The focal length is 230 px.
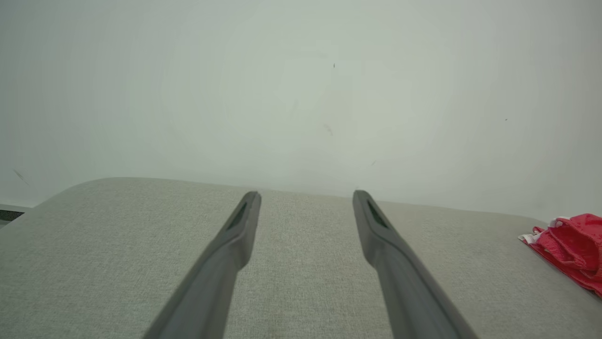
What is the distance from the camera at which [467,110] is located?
2.106ft

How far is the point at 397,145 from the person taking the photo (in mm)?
670

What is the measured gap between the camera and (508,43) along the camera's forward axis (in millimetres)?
573

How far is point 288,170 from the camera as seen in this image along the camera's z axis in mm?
674

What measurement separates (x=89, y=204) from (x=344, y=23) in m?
0.60

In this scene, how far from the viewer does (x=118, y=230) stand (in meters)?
0.27

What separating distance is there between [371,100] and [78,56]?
0.72 meters

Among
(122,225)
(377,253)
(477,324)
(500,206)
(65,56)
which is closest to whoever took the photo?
(377,253)

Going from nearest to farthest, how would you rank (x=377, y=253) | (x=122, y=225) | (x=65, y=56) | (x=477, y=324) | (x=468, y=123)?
(x=377, y=253), (x=477, y=324), (x=122, y=225), (x=65, y=56), (x=468, y=123)

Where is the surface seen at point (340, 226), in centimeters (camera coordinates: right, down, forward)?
(6.1, 9.1, 33.6)

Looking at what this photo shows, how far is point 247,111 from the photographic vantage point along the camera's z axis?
594 millimetres

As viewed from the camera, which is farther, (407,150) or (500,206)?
(500,206)

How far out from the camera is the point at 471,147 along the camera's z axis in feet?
2.27

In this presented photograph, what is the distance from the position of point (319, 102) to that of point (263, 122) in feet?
0.52

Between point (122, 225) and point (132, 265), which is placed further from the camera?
point (122, 225)

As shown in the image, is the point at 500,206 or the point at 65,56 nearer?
the point at 65,56

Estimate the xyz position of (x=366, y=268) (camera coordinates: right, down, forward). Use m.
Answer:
(0.079, 0.121, 0.264)

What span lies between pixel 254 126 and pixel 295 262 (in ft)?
1.40

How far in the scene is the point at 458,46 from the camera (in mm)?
568

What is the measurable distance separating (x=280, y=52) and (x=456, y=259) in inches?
20.88

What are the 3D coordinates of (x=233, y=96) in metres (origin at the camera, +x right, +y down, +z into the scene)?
(-0.165, -0.170, 0.576)

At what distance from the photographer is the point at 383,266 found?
0.236ft

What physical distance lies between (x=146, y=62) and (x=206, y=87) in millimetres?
143
